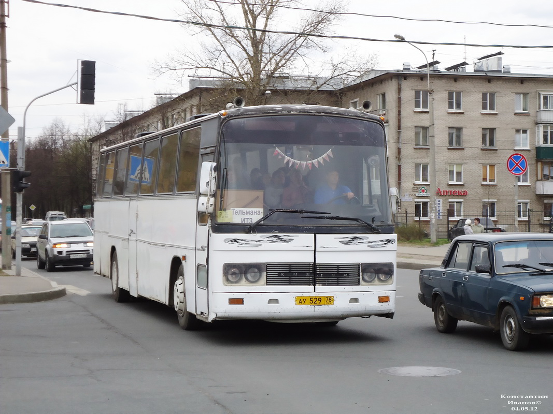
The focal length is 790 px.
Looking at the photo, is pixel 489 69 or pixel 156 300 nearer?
pixel 156 300

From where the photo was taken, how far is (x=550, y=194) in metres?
66.2

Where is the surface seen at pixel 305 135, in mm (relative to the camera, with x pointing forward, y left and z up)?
(10469, -375, 939)

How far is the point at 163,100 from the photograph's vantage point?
57.2 m

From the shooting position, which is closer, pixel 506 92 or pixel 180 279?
pixel 180 279

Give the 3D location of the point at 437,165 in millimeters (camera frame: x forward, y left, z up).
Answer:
(64375, -13054, 3379)

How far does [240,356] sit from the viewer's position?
9.28 m

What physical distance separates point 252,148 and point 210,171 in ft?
2.23

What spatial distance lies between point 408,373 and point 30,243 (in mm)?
31360

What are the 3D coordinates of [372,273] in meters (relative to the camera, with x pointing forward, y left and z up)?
(10.35, -1.25, -0.87)

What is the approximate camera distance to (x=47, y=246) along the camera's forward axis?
91.8ft

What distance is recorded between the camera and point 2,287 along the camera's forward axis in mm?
17266

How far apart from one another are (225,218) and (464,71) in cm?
6095

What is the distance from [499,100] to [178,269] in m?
57.9

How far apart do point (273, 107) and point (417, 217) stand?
53679 mm

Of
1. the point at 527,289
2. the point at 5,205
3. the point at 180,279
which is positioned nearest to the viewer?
the point at 527,289

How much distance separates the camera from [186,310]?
446 inches

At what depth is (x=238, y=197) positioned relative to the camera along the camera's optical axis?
1005 centimetres

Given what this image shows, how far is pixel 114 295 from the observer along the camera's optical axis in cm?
1653

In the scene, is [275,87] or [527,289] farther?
[275,87]

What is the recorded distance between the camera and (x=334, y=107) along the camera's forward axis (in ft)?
35.5

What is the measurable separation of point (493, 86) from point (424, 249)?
32155 mm

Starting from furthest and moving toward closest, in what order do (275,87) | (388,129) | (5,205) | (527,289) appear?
(388,129)
(275,87)
(5,205)
(527,289)
